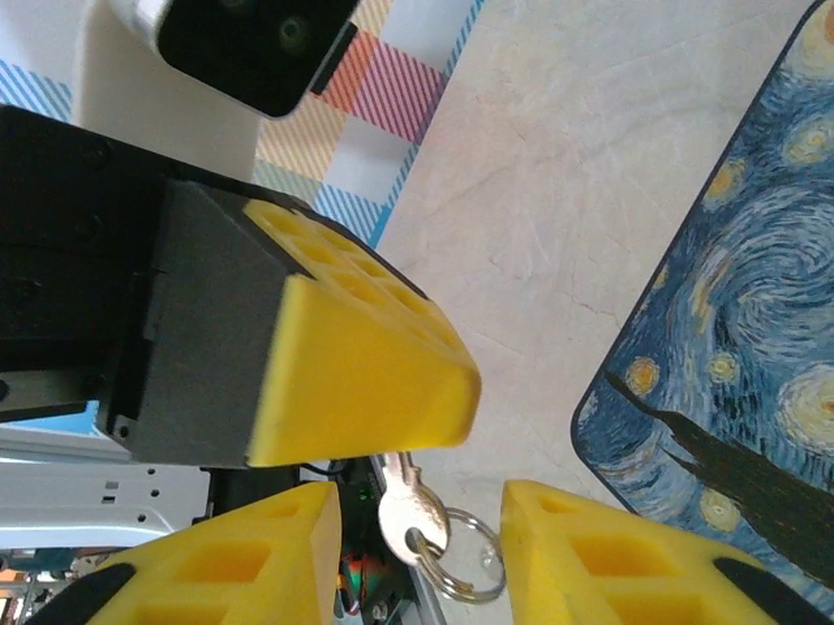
tool tip to the thin key located at (409, 507) along axis: 0.009 meters
side offset the thin key located at (409, 507): 0.002 meters to the left
